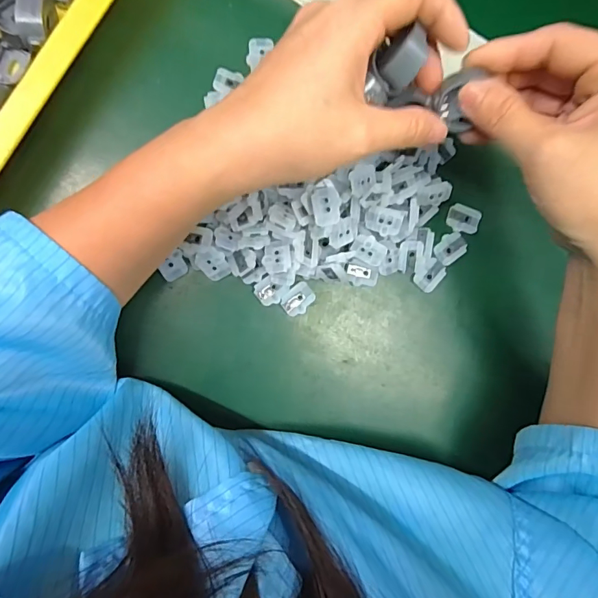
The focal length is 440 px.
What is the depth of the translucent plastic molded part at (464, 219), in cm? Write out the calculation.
Endpoints: (447, 214), (478, 224)
Real size ≈ 2.2 cm
Size in the image = √((478 − 447)² + (224 − 214)²) = 33 px
Distance = focal length × real size / size in the image = 440 × 2.2 / 33 = 29.3 cm
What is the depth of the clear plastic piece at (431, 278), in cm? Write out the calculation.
Endpoints: (442, 264), (418, 288)
Real size ≈ 2.3 cm
Size in the image = √((442 − 418)² + (288 − 264)²) = 34 px
Distance = focal length × real size / size in the image = 440 × 2.3 / 34 = 29.8 cm
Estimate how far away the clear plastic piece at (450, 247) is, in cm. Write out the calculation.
Endpoints: (436, 259), (463, 237)
Real size ≈ 2.3 cm
Size in the image = √((463 − 436)² + (259 − 237)²) = 35 px
Distance = focal length × real size / size in the image = 440 × 2.3 / 35 = 28.9 cm
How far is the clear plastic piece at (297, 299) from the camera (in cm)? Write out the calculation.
Endpoints: (285, 312), (310, 287)
Real size ≈ 2.2 cm
Size in the image = √((310 − 285)² + (312 − 287)²) = 35 px
Distance = focal length × real size / size in the image = 440 × 2.2 / 35 = 27.7 cm
